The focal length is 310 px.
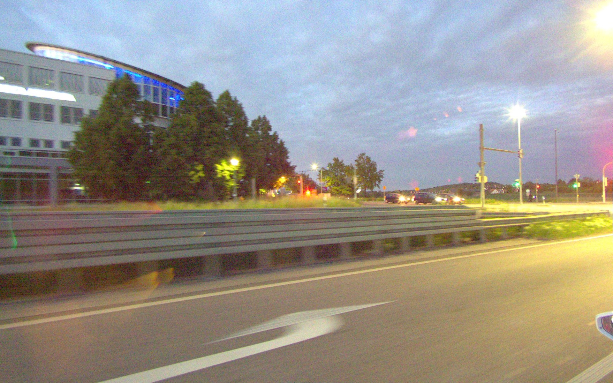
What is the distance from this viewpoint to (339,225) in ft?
21.7

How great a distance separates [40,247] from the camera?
4094mm

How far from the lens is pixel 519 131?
4016cm

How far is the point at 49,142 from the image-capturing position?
34.7 m

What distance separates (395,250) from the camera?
27.0 feet

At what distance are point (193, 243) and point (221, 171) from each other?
2324 centimetres

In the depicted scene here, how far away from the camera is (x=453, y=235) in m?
9.86

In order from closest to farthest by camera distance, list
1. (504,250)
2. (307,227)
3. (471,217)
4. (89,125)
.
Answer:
(307,227) → (504,250) → (471,217) → (89,125)

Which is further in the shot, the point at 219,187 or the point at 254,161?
the point at 254,161

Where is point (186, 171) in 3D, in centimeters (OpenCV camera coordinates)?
(-1019, -178, 2628)

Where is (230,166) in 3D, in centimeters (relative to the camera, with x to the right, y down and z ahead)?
(-702, -232, 2809)

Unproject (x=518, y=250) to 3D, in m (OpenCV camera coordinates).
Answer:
(5.59, 1.46, 8.41)

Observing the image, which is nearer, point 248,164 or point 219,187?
point 219,187

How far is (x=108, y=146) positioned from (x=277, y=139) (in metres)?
25.1

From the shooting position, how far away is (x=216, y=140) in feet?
91.2

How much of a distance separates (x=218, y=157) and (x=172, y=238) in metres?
23.5

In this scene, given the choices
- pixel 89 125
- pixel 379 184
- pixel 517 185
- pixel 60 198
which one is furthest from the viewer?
pixel 379 184

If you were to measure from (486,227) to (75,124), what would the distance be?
41.5 m

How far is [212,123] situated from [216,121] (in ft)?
1.37

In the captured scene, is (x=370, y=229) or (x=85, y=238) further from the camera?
(x=370, y=229)

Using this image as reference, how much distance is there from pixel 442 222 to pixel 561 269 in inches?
108

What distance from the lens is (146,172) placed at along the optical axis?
28185 millimetres

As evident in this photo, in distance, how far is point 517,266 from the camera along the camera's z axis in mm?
6634
